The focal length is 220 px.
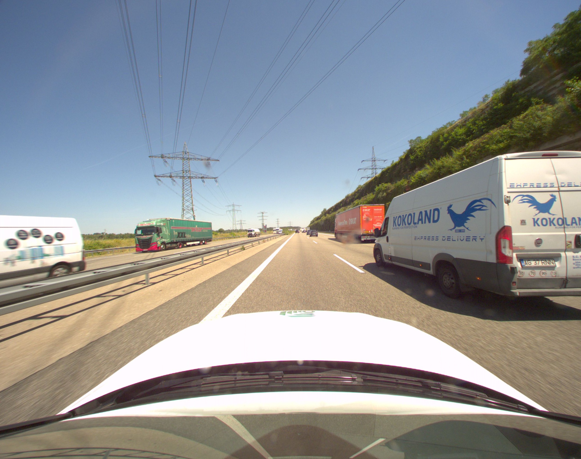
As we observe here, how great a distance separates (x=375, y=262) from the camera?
9.82 metres

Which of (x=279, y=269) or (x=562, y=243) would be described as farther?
(x=279, y=269)

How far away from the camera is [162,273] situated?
844 cm

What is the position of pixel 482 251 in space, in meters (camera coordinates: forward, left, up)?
(3.83, -3.31, -0.40)

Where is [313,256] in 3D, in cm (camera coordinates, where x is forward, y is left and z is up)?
(1231, -106, -161)

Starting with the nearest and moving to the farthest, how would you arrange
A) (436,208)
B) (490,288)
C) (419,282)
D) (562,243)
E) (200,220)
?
(562,243)
(490,288)
(436,208)
(419,282)
(200,220)

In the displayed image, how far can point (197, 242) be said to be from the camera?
34.9 metres

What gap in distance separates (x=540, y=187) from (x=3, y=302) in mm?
7762

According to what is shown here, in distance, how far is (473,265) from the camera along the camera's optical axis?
403 cm

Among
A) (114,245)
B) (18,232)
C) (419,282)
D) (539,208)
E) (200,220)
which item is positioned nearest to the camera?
(539,208)

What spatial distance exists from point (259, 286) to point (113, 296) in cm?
360

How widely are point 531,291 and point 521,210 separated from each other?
3.75ft

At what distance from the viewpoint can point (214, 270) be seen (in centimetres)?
872

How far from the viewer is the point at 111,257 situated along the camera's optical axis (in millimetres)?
10121

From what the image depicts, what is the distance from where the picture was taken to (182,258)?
8229 mm

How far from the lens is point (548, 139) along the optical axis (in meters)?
2.98

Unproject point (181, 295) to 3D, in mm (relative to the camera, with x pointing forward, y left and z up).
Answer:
(5228, 2708, -1597)

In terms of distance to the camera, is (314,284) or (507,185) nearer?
(507,185)

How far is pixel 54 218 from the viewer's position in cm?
803

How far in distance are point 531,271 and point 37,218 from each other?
43.0 ft

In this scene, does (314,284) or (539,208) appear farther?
(314,284)

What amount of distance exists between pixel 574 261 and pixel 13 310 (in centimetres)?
754

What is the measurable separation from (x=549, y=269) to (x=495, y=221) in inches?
38.9
